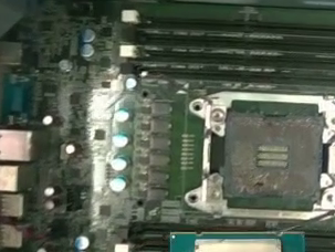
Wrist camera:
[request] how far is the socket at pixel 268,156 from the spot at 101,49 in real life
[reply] Approximately 12.2 cm
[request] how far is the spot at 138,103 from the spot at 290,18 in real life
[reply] Approximately 10.6 cm
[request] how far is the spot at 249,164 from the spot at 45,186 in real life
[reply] Approximately 12.6 cm
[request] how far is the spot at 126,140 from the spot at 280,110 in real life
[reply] Approximately 9.5 cm
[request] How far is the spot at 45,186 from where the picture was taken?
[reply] Approximately 27.8 cm
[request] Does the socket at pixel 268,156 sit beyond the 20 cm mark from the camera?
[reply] Yes
